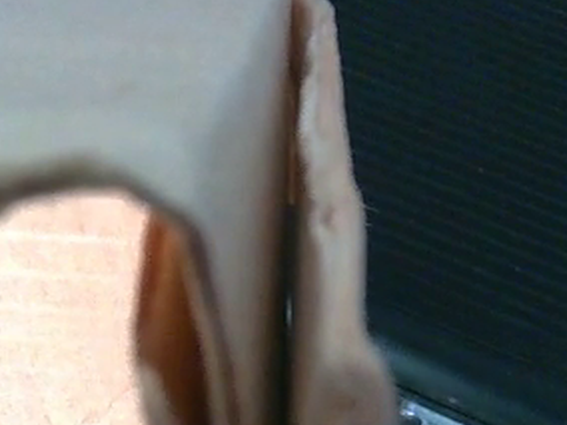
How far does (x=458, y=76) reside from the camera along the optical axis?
0.797 feet

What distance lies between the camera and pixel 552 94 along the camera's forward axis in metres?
0.243

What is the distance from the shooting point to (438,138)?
0.234 m

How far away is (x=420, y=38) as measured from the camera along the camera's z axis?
0.247 meters

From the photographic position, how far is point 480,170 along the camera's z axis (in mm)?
232

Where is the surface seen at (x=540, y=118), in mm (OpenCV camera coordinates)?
(77, -28, 240)

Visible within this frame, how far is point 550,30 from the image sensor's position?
25.2 cm

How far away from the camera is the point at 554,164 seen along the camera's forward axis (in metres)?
0.234

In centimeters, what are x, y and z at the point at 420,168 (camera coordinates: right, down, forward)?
(4.0, -1.3, 23.0)

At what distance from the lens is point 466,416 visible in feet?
0.728

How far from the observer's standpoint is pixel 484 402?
0.212 meters
